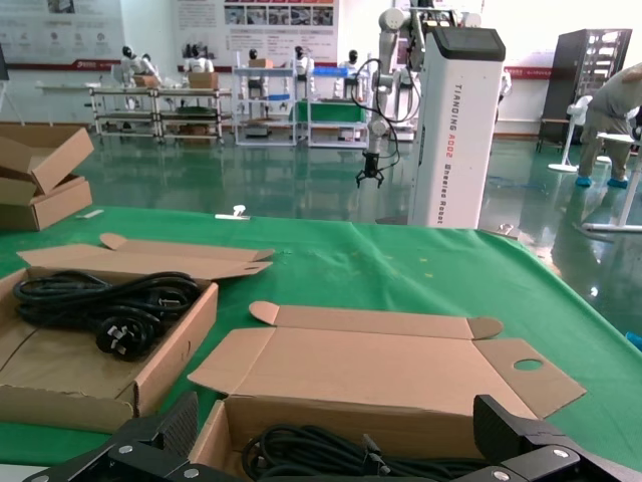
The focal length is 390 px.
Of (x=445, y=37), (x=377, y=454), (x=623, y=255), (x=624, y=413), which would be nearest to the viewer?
(x=377, y=454)

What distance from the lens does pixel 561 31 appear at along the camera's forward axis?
5.20m

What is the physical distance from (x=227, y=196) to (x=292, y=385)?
10.484 feet

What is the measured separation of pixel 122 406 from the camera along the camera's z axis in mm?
296

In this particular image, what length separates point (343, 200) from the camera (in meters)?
3.41

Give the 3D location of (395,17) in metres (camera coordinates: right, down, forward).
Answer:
(0.318, -0.984, 1.704)

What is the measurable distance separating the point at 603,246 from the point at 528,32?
3962 mm

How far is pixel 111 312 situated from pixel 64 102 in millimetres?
6816

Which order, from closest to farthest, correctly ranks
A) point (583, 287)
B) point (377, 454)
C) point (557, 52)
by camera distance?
1. point (377, 454)
2. point (583, 287)
3. point (557, 52)

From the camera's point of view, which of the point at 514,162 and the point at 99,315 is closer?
the point at 99,315

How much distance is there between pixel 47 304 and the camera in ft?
1.37

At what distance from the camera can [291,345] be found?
41.1 centimetres

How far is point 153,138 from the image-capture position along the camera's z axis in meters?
5.62

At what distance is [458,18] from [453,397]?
181.6cm

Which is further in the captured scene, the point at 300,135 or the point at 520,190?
the point at 300,135

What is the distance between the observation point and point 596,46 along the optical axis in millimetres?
4800

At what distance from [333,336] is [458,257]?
323 mm

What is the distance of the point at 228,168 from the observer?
13.971 ft

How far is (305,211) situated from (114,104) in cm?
426.4

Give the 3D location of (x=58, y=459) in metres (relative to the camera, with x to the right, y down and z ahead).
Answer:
(-0.203, 0.167, 0.299)

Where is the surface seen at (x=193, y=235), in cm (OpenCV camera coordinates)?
(-24.2, -1.4, 73.2)

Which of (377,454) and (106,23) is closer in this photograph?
(377,454)

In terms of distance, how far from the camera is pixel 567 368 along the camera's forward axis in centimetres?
40.3
